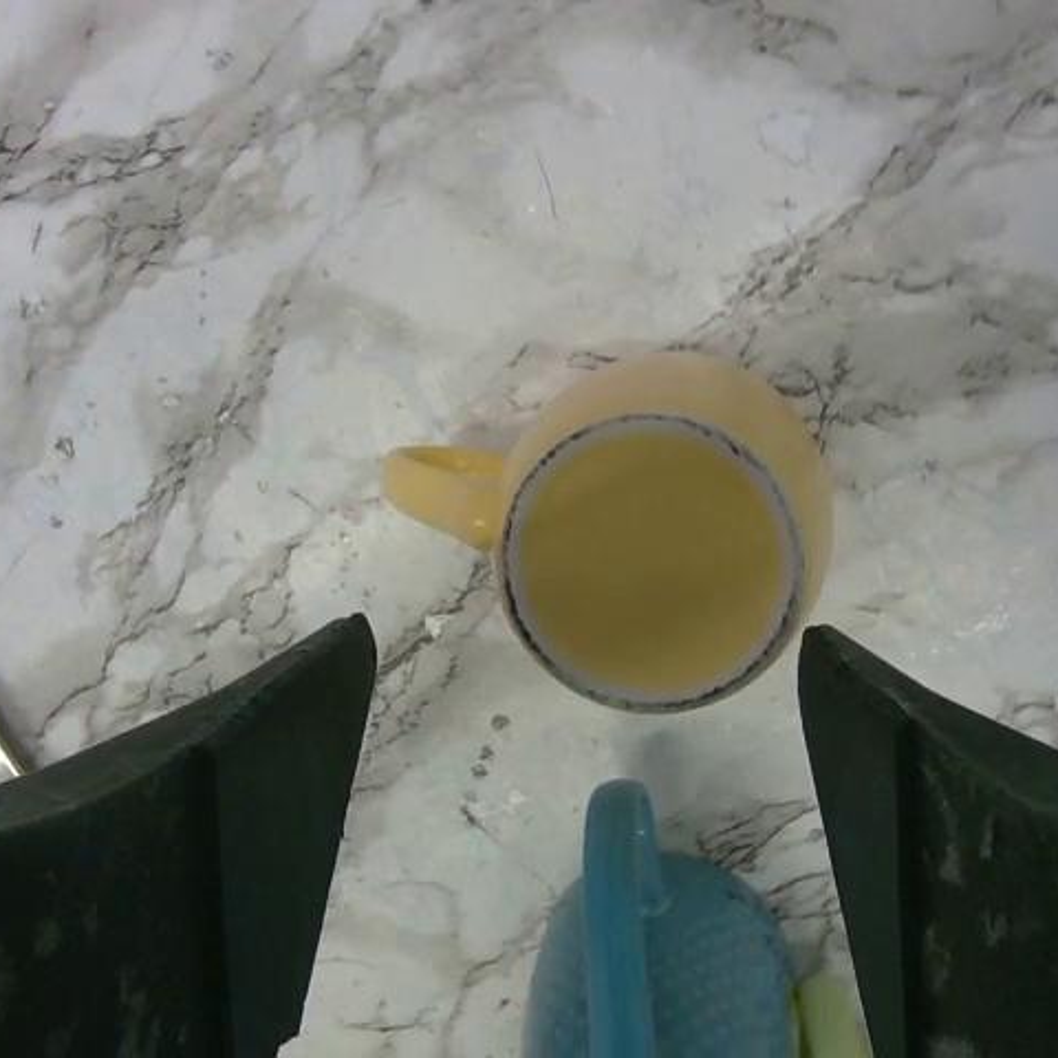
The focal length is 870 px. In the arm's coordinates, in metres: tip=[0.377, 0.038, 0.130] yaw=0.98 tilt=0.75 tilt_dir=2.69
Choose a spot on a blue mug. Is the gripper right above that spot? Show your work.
Blue mug: at (664, 959)
Going straight down, the gripper lands at: (646, 551)
Gap right in the picture ~ 0.008 m
Gap up in the picture ~ -0.105 m
Picture right, in the arm's axes = (cos(yaw), sin(yaw)) = (cos(0.98), sin(0.98)) = (0.557, 0.830)
Picture up, in the arm's axes = (-sin(yaw), cos(yaw)) = (-0.830, 0.557)
Move = gap right * picture right + gap up * picture up = 0.008 * (0.557, 0.830) + (-0.105) * (-0.830, 0.557) = (0.092, -0.052) m
Goal = tip + move = (0.377, 0.038) + (0.092, -0.052) = (0.469, -0.014) m
Distance to move = sqrt(0.092**2 + (-0.052)**2) = 0.106 m
Lined up (within 0.02 m)? 0.106 >= 0.02, so no
